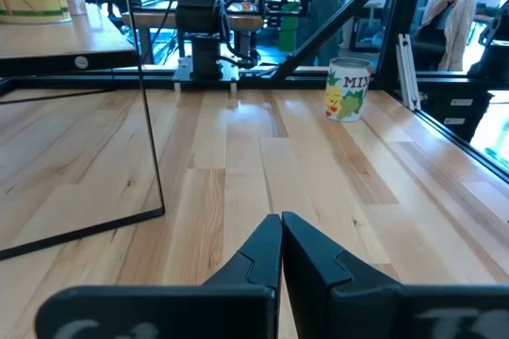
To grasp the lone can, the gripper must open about 0.061 meters.
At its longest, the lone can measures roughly 0.098 meters.
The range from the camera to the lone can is 0.448 meters.
